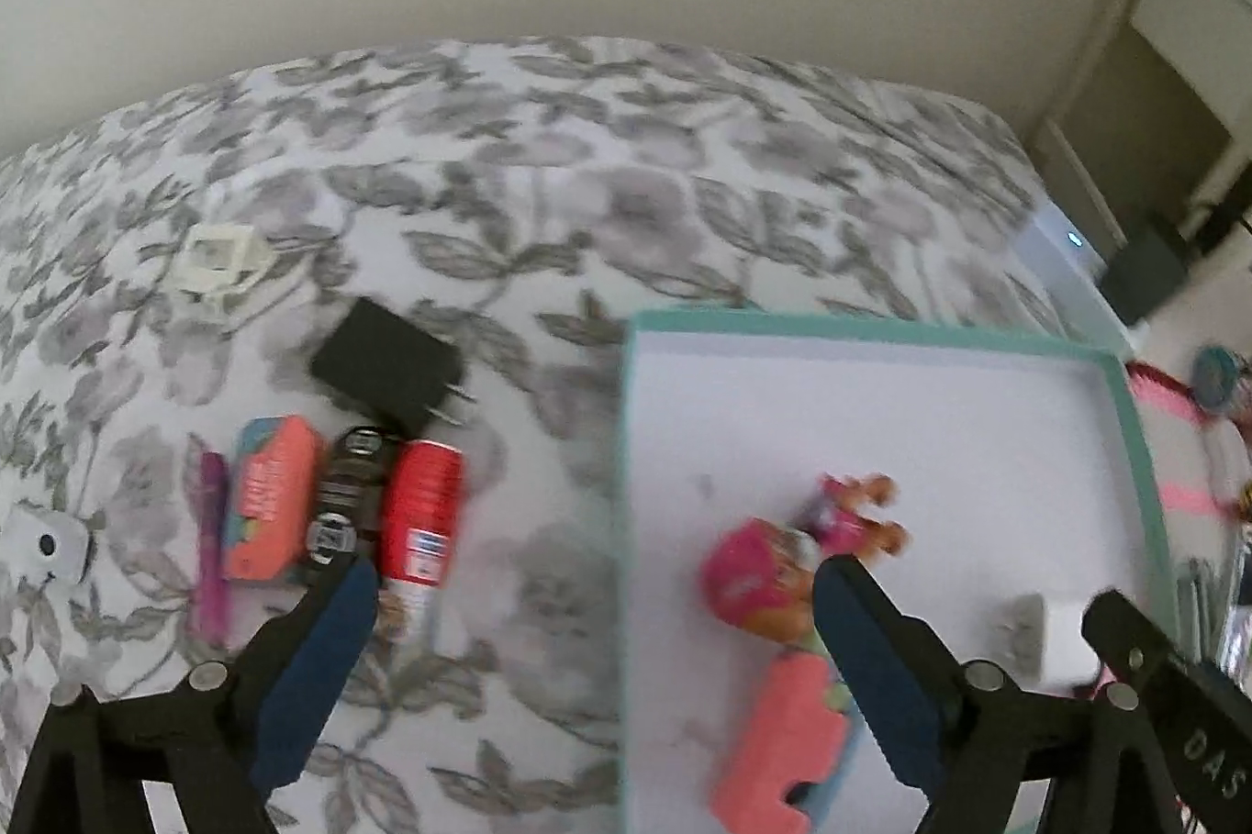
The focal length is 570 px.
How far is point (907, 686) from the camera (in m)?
0.07
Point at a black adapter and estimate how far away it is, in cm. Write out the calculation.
Position in the image: (388, 364)
Edges: (370, 417), (422, 330)
Apparent span = √((422 − 370)² + (417 − 330)²) = 101 px
Physical span ≈ 4.0 cm
Distance from the camera = focal length × physical span / apparent span = 570 × 4.0 / 101 = 22.6 cm
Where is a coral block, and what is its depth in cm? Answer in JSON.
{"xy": [774, 755], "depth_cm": 15.1}
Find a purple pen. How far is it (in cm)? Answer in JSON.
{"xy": [211, 543], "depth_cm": 18.9}
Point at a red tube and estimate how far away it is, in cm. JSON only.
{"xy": [422, 516], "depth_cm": 19.3}
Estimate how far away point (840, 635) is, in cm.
9.5
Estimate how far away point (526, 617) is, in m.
0.20
